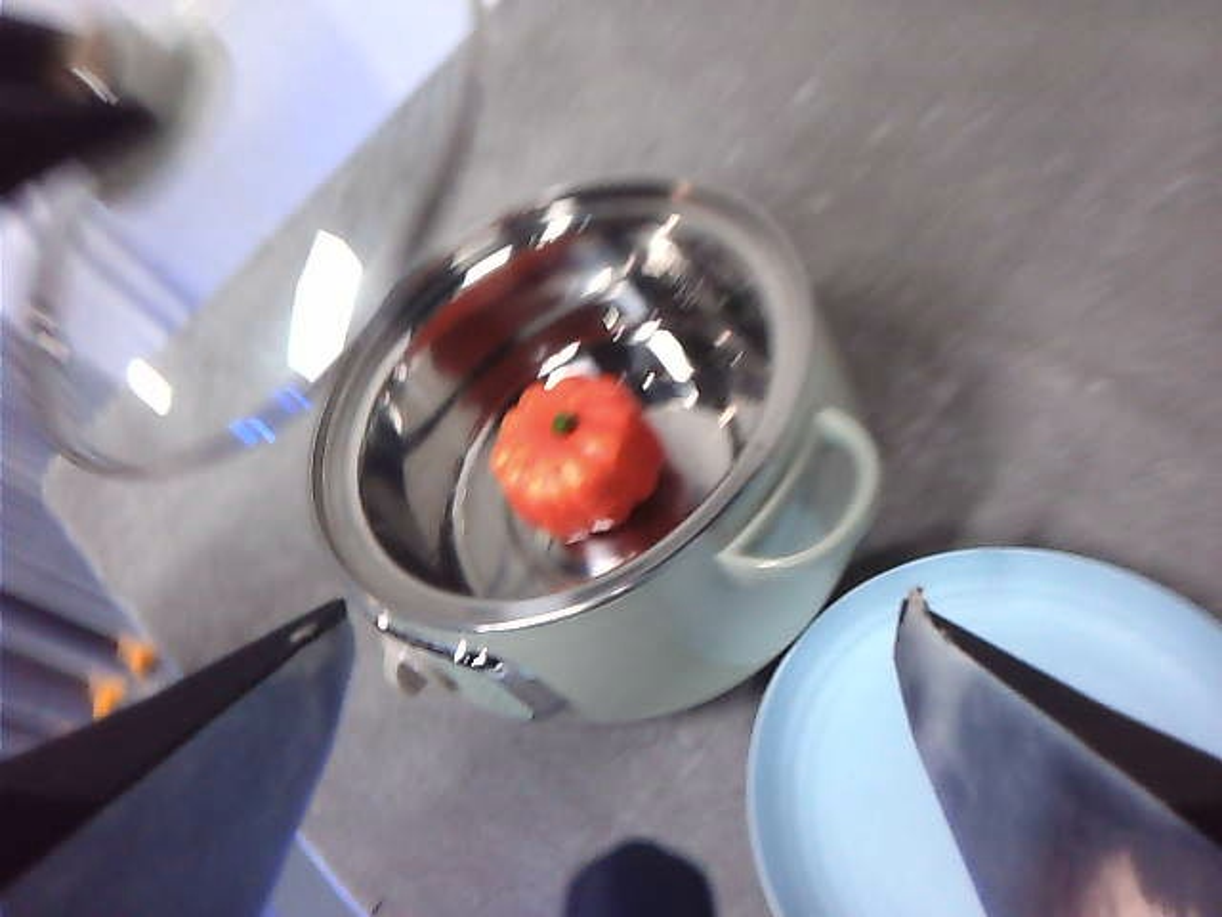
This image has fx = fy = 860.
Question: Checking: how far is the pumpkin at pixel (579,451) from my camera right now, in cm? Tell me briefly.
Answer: Around 38.8cm.

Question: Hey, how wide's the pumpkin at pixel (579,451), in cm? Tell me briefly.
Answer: Somewhere near 7.4cm.

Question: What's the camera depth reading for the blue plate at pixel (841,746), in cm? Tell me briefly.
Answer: Roughly 37.3cm.

